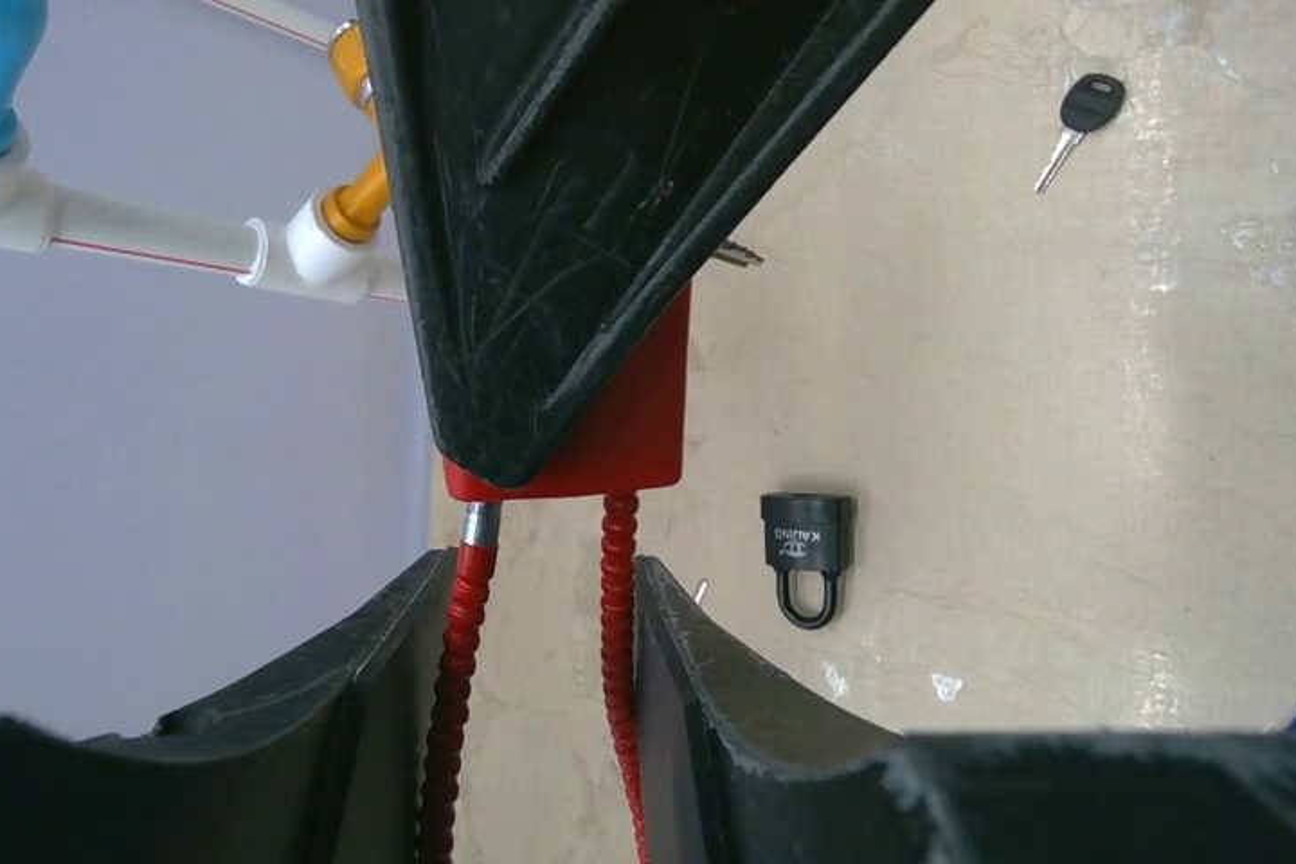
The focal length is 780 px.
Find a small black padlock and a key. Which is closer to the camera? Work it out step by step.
Small black padlock: pixel (809, 521), depth ≈ 49.2 cm
Key: pixel (1095, 99), depth ≈ 41.0 cm
Compare the depths: 41.0 < 49.2
Closer: key
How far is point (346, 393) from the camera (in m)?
0.783
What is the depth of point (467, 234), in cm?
8.4
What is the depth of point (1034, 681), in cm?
42.3
